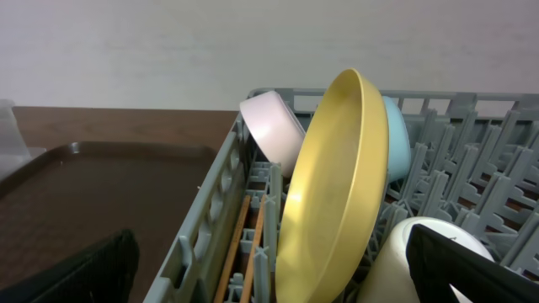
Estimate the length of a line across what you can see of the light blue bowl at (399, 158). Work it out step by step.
True size ≈ 8.2 cm
Edges: (395, 104), (400, 177)
Apparent size = √((400 - 395)² + (177 - 104)²) = 73 px
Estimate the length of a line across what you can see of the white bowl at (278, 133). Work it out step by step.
True size ≈ 5.6 cm
Edges: (257, 144), (296, 119)
Apparent size = √((296 - 257)² + (144 - 119)²) = 46 px
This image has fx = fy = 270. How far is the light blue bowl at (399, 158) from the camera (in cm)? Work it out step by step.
Distance = focal length · true size / apparent size = 270 · 8.2 / 73 = 30.3 cm
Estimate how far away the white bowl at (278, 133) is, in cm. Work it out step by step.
Distance = focal length · true size / apparent size = 270 · 5.6 / 46 = 32.9 cm
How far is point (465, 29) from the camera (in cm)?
50.7
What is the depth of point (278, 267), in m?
0.251
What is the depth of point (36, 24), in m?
0.568
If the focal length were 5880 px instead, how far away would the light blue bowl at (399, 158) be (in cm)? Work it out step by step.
Distance = focal length · true size / apparent size = 5880 · 8.2 / 73 = 660.5 cm
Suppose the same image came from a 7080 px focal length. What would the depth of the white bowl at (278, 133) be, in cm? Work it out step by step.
Distance = focal length · true size / apparent size = 7080 · 5.6 / 46 = 861.9 cm
